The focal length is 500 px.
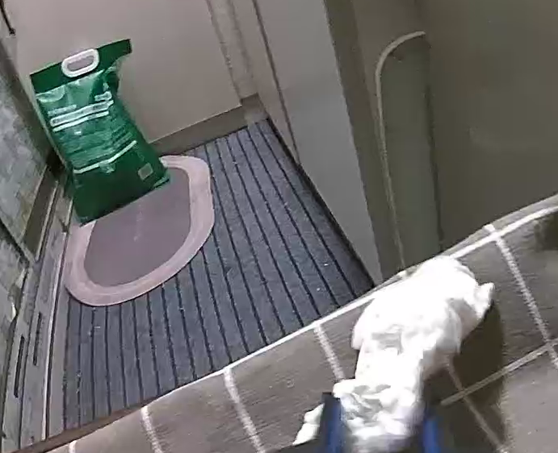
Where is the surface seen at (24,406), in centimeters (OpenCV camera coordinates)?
(-42.9, 27.2, 69.7)

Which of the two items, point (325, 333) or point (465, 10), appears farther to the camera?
point (465, 10)

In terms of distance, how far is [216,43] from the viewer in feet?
4.16

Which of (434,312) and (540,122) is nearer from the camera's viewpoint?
(434,312)

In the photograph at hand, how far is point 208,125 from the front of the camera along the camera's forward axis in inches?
54.86

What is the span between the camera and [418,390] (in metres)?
0.11

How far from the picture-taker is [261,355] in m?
0.15

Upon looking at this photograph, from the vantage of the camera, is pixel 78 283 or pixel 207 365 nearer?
pixel 207 365

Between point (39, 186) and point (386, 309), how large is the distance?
4.325 feet

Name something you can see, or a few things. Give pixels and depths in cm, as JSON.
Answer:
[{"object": "oval mat", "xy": [138, 240], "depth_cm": 112.0}, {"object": "crumpled white tissue", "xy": [417, 347], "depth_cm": 12.2}, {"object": "green bag", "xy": [97, 130], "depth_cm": 118.8}]

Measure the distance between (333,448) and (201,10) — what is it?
1.29 meters

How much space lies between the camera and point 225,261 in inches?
38.12

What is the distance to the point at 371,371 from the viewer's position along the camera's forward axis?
121mm

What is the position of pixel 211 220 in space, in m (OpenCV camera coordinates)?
(-0.148, -0.015, 1.090)

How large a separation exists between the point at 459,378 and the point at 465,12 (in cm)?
28.8

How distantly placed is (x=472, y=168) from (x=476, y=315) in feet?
1.05

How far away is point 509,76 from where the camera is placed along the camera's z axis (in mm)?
302

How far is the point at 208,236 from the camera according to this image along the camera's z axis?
1049 mm
